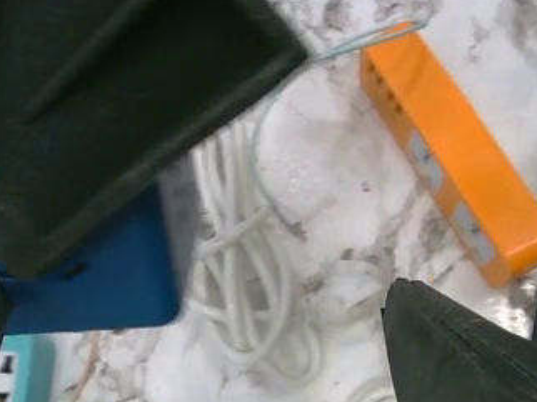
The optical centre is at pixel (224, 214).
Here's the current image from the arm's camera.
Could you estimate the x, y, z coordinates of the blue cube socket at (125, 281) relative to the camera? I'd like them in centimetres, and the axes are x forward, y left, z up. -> (14.8, 2.2, -1.5)
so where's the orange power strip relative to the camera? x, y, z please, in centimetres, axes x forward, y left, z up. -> (33.5, -14.4, -0.7)
